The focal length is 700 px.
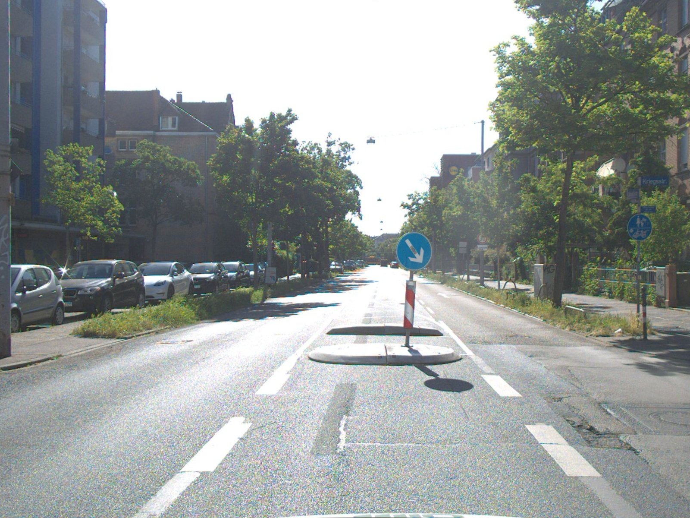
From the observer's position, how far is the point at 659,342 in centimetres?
1356

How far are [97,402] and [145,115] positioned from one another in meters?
66.3

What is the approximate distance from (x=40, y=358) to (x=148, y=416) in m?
5.47

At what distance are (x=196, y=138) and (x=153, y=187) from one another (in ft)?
40.1

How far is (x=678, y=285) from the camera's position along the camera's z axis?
23.3 m

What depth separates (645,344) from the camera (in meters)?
13.3

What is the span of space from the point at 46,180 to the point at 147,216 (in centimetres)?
1350

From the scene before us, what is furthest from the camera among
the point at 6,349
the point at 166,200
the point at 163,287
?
the point at 166,200

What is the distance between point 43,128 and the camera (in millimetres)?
50822

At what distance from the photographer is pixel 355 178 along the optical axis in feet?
229

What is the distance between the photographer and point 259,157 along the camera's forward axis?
3060cm

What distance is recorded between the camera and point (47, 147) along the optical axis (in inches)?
2003

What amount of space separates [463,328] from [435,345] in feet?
14.0

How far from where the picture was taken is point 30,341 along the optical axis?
14406mm

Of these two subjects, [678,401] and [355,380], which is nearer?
[678,401]

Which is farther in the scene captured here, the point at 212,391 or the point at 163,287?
the point at 163,287

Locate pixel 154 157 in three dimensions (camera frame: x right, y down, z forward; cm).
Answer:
(-1837, -932, 6794)

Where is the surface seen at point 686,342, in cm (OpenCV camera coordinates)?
(663, 156, 1329)

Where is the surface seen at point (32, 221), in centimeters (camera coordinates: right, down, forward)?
(-1954, -223, 4446)

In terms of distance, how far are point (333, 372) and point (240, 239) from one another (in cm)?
6257

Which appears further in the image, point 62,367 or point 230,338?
point 230,338

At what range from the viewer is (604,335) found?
49.6 feet

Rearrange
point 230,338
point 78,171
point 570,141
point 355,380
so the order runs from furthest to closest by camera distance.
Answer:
point 78,171 → point 570,141 → point 230,338 → point 355,380
